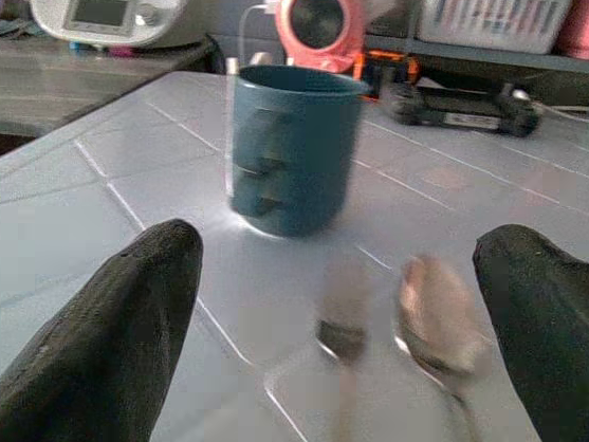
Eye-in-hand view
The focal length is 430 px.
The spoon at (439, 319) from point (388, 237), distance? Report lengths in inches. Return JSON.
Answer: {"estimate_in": 3.6}
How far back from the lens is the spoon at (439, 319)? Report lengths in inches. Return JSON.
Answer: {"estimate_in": 7.3}
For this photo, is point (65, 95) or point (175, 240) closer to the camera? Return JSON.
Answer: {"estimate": "point (175, 240)"}
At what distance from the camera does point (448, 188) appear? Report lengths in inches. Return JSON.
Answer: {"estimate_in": 14.0}
